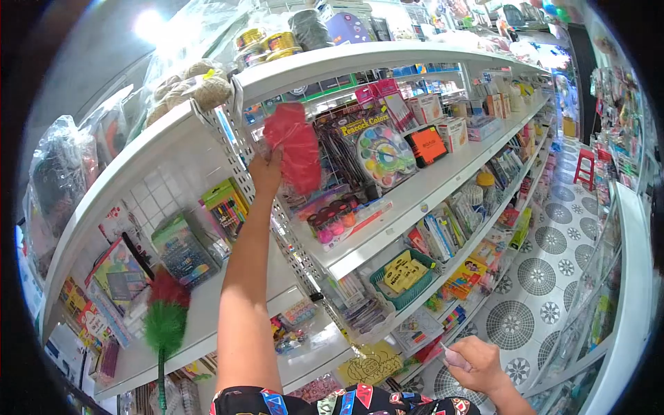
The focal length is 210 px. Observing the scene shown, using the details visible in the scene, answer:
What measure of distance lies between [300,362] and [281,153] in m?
0.601

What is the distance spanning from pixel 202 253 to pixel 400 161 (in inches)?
23.46

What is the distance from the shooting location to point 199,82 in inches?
8.72

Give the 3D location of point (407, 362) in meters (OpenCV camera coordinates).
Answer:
(0.371, 0.808, 0.984)

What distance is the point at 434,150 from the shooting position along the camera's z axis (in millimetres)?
605

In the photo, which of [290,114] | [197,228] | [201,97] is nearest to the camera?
[201,97]

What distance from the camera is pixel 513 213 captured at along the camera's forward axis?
113.2cm

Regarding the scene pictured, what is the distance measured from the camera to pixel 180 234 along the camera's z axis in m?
0.434

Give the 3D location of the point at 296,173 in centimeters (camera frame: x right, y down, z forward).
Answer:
(-11.0, -11.4, 48.6)

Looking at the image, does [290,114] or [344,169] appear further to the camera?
[344,169]

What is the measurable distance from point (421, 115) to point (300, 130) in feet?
1.595

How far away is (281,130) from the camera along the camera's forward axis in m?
0.378

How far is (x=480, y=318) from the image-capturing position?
1.164m

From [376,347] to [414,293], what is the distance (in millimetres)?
413

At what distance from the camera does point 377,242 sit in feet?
1.398

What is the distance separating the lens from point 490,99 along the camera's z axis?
0.759 metres

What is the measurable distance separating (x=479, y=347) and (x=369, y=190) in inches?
15.95

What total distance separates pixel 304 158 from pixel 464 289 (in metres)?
0.942

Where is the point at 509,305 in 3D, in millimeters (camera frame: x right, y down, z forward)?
(1238, 622, 1128)

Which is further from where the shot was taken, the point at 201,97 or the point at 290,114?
the point at 290,114

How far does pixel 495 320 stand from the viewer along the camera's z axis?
1084mm

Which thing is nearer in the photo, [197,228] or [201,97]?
[201,97]

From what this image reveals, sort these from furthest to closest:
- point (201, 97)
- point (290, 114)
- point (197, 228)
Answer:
point (197, 228) > point (290, 114) > point (201, 97)
